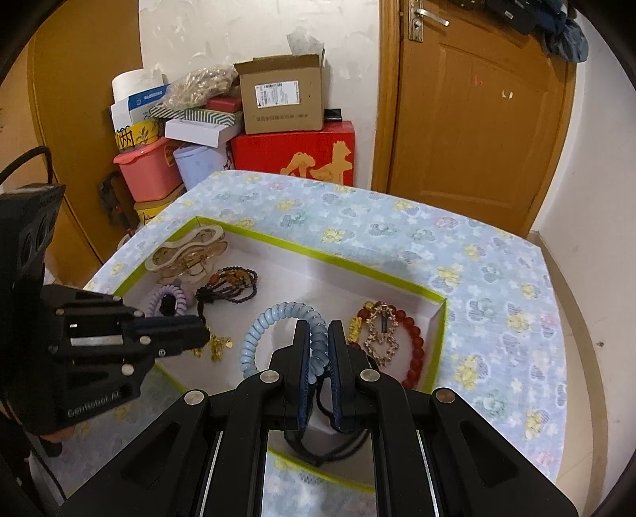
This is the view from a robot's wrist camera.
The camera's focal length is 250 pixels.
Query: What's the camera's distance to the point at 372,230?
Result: 0.282 metres
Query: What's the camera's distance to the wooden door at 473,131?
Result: 0.672 metres
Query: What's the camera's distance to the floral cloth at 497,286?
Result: 0.215 metres
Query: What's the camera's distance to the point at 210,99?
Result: 0.552 metres
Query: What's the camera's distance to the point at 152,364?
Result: 0.105 metres
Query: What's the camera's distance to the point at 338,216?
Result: 0.301 metres
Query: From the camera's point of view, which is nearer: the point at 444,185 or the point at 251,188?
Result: The point at 251,188
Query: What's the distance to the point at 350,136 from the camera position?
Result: 0.665 metres
